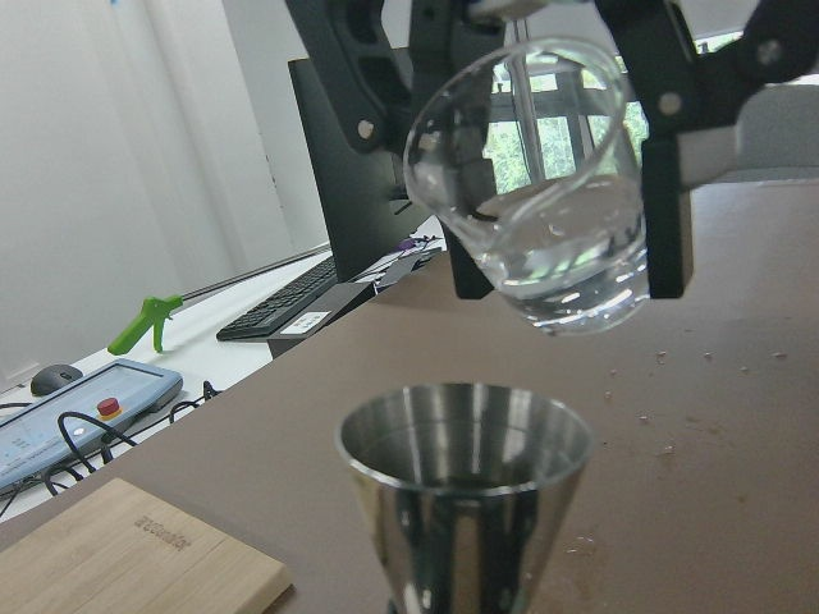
If you crop this photo a little at a time from the bottom edge, which of the jigger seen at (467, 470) or the cup gets cut off first? Answer: The jigger.
Suppose the image is mirrored top-to-bottom; is the jigger then positioned higher in it than the cup? Answer: Yes.
